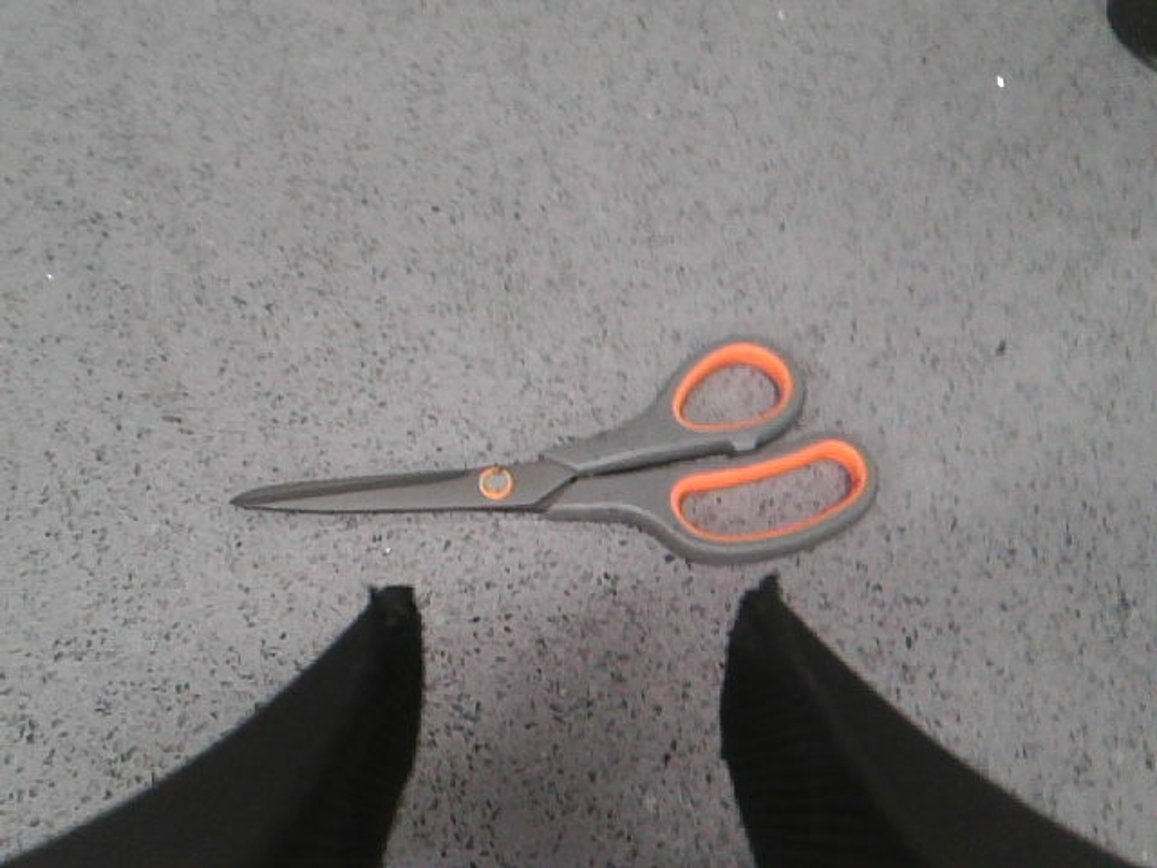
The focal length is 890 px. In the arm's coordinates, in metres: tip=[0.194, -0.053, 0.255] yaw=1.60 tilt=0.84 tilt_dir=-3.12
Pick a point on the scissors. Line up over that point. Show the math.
Scissors: pixel (633, 474)
Spot straight below the gripper: (548, 769)
Gap right in the picture ~ 0.023 m
Gap up in the picture ~ 0.084 m
Picture right, in the arm's axes = (cos(yaw), sin(yaw)) = (cos(1.60), sin(1.60)) = (-0.029, 1.000)
Picture up, in the arm's axes = (-sin(yaw), cos(yaw)) = (-1.000, -0.029)
Move = gap right * picture right + gap up * picture up = 0.023 * (-0.029, 1.000) + 0.084 * (-1.000, -0.029) = (-0.085, 0.021) m
Goal = tip + move = (0.194, -0.053) + (-0.085, 0.021) = (0.109, -0.032) m
Distance to move = sqrt((-0.085)**2 + 0.021**2) = 0.088 m
Lined up to begin with (within 0.02 m)? 0.088 >= 0.02, so no
